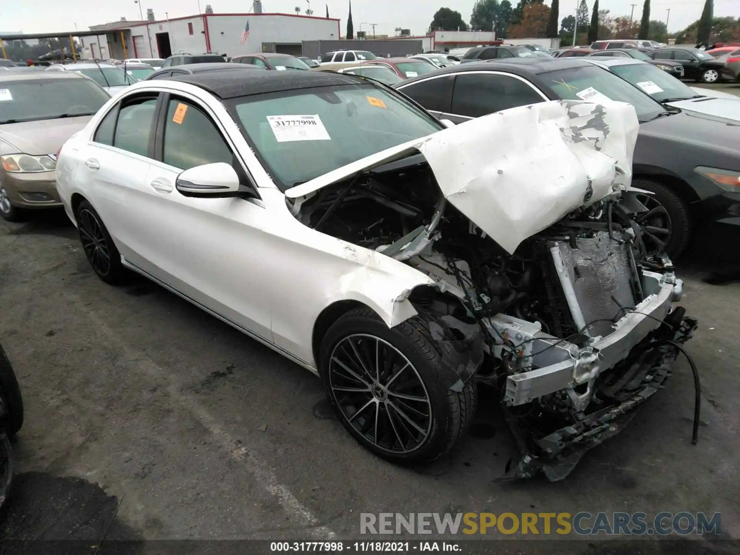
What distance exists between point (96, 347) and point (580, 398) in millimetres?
3231

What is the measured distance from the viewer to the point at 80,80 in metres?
7.46

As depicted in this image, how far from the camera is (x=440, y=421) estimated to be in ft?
7.62

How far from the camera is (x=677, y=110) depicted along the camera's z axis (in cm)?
541

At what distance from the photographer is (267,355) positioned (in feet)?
11.8

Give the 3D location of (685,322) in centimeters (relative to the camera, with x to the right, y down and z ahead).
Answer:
(180, 26, 303)

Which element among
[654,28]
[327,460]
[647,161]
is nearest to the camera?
[327,460]

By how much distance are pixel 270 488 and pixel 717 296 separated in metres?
3.72

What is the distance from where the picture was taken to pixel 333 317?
263 cm

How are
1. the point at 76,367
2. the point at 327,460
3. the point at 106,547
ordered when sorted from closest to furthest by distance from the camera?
the point at 106,547
the point at 327,460
the point at 76,367

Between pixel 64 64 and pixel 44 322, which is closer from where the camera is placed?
pixel 44 322

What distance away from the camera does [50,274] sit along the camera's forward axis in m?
5.04

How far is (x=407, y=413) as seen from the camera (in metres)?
2.49

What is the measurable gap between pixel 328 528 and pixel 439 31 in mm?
70189

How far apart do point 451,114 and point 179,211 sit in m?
3.55

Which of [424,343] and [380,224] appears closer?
[424,343]

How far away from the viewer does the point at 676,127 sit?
477 centimetres

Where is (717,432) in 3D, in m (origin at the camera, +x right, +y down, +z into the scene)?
(1.82, 0.81, 2.78)

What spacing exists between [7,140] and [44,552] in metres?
5.42

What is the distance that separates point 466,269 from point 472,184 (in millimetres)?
562

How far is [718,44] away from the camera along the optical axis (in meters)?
34.3

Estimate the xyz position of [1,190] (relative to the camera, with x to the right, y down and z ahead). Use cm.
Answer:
(-437, -103, 629)
